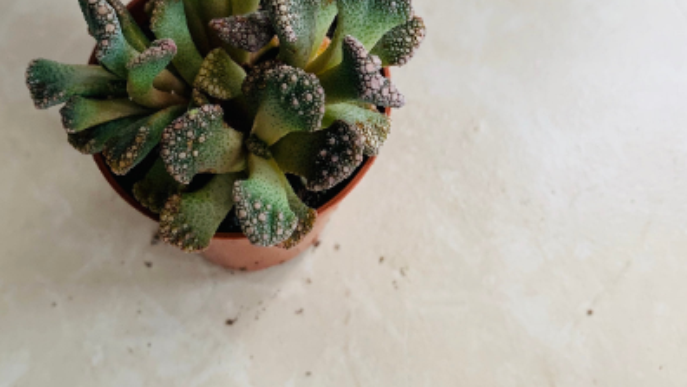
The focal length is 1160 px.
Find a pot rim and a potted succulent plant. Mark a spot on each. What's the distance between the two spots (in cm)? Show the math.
Pot rim: pixel (146, 212), depth ≈ 31.1 cm
Potted succulent plant: pixel (235, 84), depth ≈ 29.3 cm
Difference in the image plane ≈ 4.1 cm
Depth difference = 31.1 - 29.3 = 1.8 cm
Distance = √(difference in the image plane² + depth difference²) = √(4.1² + 1.8²) = 4.5 cm
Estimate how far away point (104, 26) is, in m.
0.276
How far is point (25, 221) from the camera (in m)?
0.386
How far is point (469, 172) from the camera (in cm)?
39.4
